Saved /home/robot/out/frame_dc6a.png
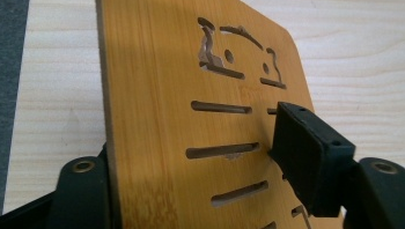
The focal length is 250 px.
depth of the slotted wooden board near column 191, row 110 8.2 cm
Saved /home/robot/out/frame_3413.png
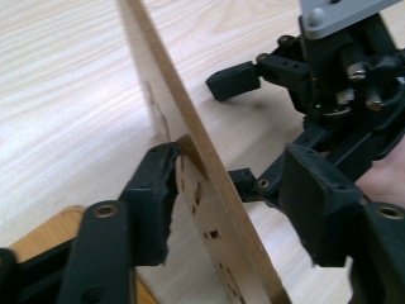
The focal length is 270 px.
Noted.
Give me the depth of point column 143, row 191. 7.3 cm
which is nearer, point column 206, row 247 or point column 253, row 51 point column 206, row 247
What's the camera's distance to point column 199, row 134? 7.8 cm
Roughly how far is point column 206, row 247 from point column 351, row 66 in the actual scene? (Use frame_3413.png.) 13.4 cm
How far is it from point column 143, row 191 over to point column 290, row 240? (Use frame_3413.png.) 16.3 cm
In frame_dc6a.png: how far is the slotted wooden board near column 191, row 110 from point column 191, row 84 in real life 0.9 cm
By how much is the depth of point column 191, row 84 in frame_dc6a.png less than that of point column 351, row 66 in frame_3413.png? 3.1 cm
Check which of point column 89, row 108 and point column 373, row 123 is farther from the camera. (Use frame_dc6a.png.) point column 373, row 123
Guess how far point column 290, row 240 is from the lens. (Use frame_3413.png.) 20.3 cm
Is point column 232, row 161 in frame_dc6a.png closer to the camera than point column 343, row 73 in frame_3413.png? yes
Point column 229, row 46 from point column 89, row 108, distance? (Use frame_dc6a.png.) 8.9 cm
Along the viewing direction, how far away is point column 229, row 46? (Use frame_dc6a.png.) 10.9 cm
